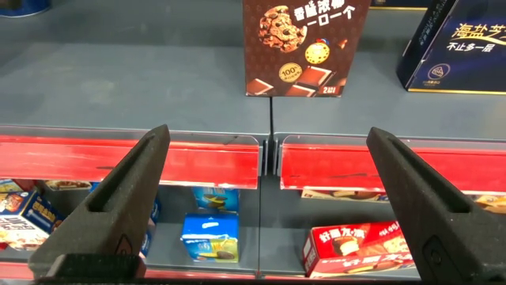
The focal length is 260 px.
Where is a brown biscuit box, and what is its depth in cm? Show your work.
Location: (304, 47)
Edge pixels: (244, 48), (356, 48)
Span in pixels = 356 − 244 = 112 px
Physical span ≈ 9.3 cm
Depth = focal length × physical span ÷ span in pixels = 260 × 9.3 ÷ 112 = 21.6 cm
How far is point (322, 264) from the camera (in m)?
0.477
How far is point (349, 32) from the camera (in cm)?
20.5
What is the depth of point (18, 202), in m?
0.459
